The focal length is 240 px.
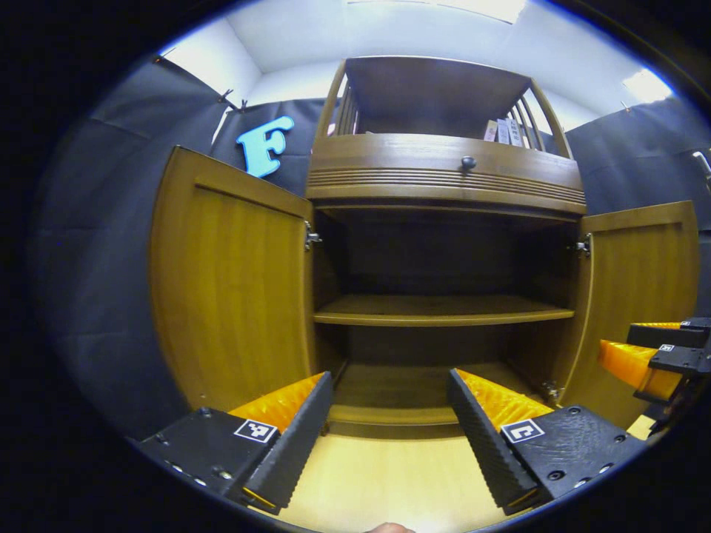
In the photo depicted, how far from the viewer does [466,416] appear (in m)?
0.09

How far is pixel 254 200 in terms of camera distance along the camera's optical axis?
0.851 ft

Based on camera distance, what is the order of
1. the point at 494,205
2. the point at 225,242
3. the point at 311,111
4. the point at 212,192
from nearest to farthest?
1. the point at 212,192
2. the point at 225,242
3. the point at 494,205
4. the point at 311,111

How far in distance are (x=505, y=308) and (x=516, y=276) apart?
0.985 ft

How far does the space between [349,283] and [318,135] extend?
0.48 meters

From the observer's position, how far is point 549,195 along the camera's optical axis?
311mm

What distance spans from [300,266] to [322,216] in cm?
14.1

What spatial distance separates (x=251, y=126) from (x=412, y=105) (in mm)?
699

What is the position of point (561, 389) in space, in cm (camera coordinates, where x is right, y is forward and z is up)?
(42.1, 29.5, -30.7)

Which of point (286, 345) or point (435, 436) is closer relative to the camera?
point (286, 345)

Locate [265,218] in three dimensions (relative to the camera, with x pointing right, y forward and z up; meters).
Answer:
(-0.121, 0.293, 0.070)

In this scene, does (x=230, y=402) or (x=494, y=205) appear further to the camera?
(x=494, y=205)

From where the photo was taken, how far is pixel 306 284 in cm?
41.3

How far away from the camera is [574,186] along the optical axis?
11.67 inches

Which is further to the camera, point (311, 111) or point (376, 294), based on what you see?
point (311, 111)

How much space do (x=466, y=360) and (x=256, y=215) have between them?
776 mm

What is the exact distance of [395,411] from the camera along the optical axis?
0.46 m

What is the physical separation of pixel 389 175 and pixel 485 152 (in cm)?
19.0

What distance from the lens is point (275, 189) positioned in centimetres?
29.8

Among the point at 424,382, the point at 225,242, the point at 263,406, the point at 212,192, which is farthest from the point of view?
the point at 424,382

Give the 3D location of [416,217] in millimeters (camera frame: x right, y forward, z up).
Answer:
(121, 458, 114)

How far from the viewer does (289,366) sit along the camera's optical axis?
35.5 cm

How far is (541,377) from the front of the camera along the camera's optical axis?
1.299 ft
